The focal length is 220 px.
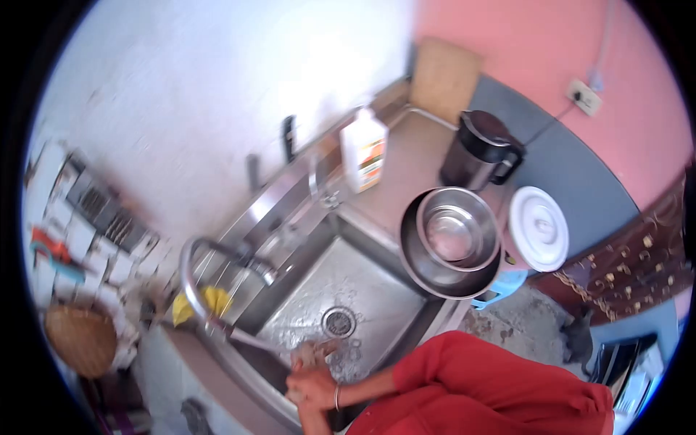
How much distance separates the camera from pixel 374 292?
743 millimetres

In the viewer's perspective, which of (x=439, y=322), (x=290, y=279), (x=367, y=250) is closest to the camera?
(x=439, y=322)

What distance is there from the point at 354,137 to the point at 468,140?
31.8 cm

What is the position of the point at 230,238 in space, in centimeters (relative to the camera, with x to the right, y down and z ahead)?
(-31.8, 5.4, 47.0)

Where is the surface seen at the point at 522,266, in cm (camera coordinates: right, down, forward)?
(79.3, 24.4, 87.0)

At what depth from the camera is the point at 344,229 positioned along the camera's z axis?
807 mm

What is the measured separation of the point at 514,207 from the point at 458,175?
10.76 inches

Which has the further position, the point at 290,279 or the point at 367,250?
the point at 367,250

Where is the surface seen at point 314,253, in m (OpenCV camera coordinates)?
(-0.161, 0.125, 0.736)

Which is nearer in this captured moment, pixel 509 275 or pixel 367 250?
pixel 367 250

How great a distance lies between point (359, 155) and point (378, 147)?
0.055m

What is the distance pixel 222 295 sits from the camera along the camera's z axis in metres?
0.402

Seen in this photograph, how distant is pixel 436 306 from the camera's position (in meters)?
0.705

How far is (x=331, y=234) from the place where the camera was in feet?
2.464

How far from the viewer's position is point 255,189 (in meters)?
0.502

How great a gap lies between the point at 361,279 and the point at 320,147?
467mm

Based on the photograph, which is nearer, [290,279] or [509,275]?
[290,279]

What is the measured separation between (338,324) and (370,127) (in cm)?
62.4

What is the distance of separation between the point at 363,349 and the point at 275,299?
355 mm

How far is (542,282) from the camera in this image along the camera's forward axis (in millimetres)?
1364

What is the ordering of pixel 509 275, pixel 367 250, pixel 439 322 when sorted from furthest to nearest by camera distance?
pixel 509 275
pixel 367 250
pixel 439 322

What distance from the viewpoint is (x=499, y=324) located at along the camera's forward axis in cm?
126.4

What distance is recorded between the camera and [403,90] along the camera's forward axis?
795mm
